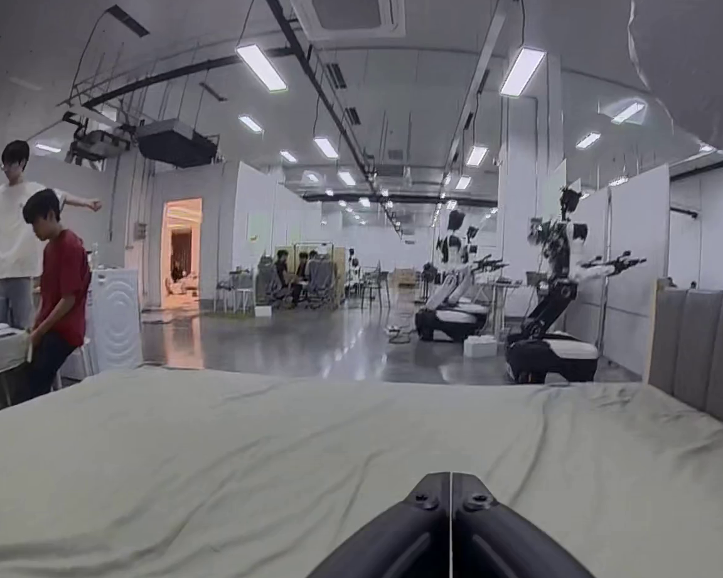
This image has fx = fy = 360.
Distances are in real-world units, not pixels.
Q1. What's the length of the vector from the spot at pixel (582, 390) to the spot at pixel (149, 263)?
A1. 8.50 metres

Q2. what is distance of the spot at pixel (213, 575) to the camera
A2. 0.30 metres

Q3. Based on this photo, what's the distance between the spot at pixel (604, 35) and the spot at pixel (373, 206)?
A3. 5.85 metres

